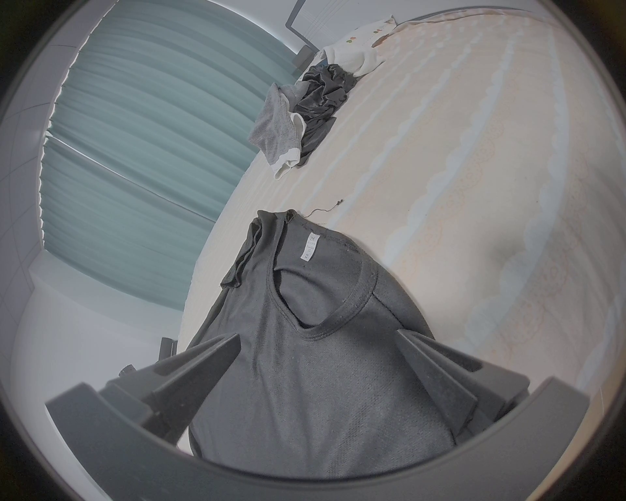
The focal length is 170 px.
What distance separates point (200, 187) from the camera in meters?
1.337

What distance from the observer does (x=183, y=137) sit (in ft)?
3.385

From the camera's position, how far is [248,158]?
1.352 meters

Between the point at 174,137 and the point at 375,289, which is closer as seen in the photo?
the point at 375,289

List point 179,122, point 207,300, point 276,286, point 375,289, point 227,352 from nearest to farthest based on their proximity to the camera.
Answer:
1. point 227,352
2. point 375,289
3. point 276,286
4. point 207,300
5. point 179,122

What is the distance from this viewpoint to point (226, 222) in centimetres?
76.1

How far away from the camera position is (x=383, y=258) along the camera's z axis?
12.3 cm

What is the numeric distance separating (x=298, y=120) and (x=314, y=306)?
1.086 ft

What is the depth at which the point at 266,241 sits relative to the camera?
25.7cm

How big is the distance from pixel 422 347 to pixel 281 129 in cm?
40.7

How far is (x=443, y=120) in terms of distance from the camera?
4.50 inches

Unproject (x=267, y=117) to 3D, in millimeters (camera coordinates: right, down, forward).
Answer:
(-110, -322, 337)

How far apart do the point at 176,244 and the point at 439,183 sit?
2147 mm

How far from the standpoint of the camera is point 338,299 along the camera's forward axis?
0.134 m

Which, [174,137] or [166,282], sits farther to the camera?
[166,282]

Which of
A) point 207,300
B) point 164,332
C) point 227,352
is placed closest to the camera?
point 227,352

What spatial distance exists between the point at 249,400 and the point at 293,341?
11.4cm

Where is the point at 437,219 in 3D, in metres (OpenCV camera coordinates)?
(0.087, -0.022, 0.101)

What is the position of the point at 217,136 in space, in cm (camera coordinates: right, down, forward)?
(-80.1, -96.3, 114.5)

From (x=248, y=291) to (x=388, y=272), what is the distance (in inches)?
8.48

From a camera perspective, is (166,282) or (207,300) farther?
(166,282)

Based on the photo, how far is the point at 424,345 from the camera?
0.212 feet

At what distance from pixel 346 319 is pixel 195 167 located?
172.1cm
